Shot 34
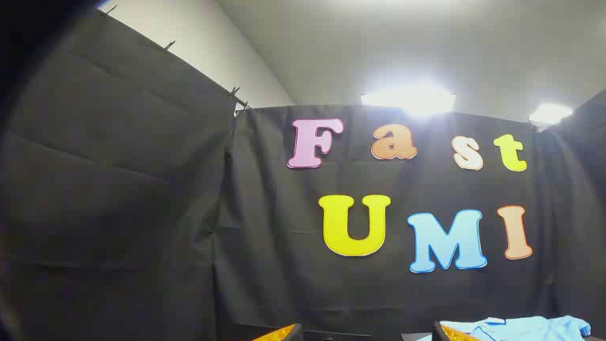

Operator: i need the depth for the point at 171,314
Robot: About 0.734 metres.
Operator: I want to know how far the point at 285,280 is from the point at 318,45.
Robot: Looks like 2.630 metres.
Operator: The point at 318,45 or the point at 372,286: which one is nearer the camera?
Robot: Should be the point at 372,286.
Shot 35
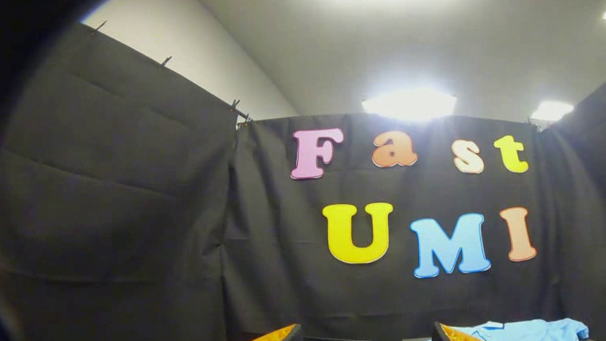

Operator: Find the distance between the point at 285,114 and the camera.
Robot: Close to 3.216 metres.
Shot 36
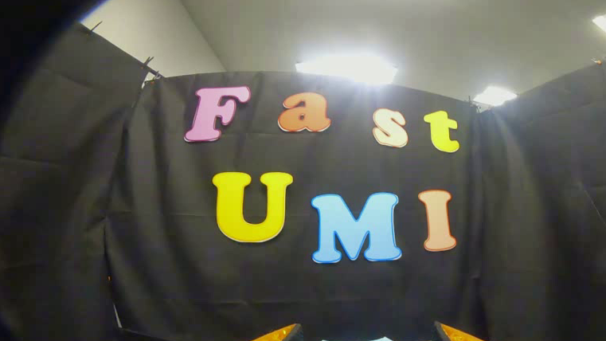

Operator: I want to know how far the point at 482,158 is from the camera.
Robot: About 1.104 metres.
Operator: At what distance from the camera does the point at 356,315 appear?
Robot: It's about 0.855 metres away.
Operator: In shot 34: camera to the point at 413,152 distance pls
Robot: The point at 413,152 sits about 1.253 metres away.
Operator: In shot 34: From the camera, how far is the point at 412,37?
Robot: 2.235 metres from the camera.
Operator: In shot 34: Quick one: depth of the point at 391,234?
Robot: Close to 1.070 metres.
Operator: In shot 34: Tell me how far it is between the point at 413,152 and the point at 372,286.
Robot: Somewhere around 0.788 metres.
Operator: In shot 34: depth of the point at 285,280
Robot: 1.014 metres or so.
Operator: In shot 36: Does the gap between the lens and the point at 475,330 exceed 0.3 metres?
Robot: Yep.
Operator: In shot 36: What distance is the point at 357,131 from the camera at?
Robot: 1.168 metres or so.
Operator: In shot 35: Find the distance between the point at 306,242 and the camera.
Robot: 1.138 metres, roughly.
